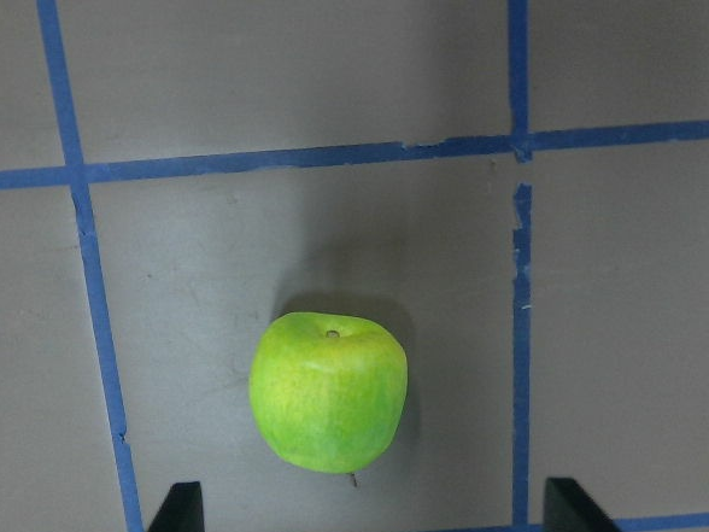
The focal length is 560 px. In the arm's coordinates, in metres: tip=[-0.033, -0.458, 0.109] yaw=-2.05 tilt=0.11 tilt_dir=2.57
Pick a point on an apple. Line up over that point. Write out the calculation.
Apple: at (327, 389)
Where the gripper would land: (356, 376)
Offset right in the picture ≈ -0.013 m
Offset up in the picture ≈ -0.005 m
Picture right, in the arm's axes = (cos(yaw), sin(yaw)) = (cos(-2.05), sin(-2.05)) = (-0.461, -0.887)
Picture up, in the arm's axes = (-sin(yaw), cos(yaw)) = (0.887, -0.461)
Move = offset right × picture right + offset up × picture up = -0.013 × (-0.461, -0.887) + (-0.005) × (0.887, -0.461) = (0.002, 0.014) m
New position = tip + move = (-0.033, -0.458) + (0.002, 0.014) = (-0.031, -0.444) m
Distance to move = √(0.002² + 0.014²) = 0.014 m
Already lined up (within 0.02 m)? 0.014 < 0.02, so yes
